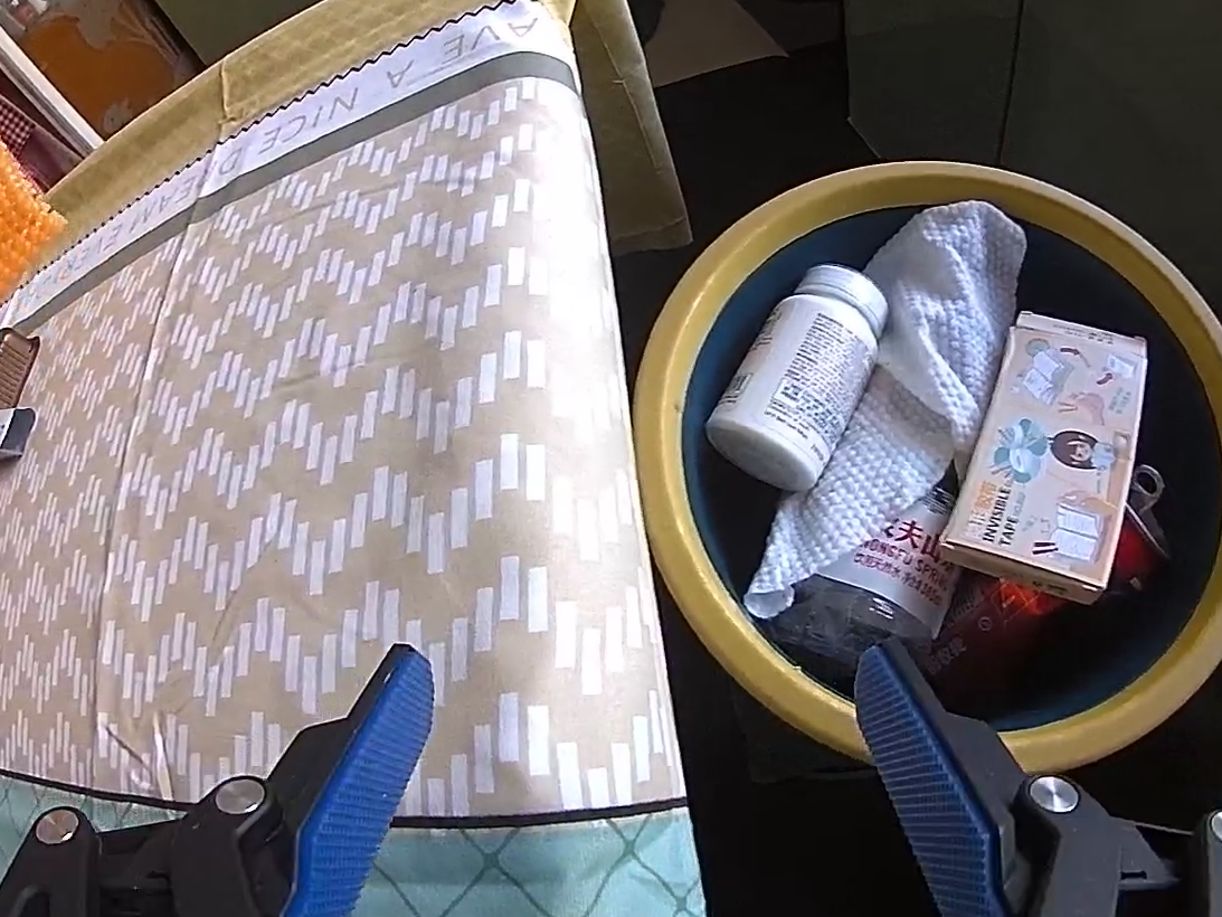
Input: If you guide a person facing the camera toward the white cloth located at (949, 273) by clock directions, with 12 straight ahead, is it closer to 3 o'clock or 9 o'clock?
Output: 9 o'clock
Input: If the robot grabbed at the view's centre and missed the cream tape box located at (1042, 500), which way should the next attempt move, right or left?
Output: right
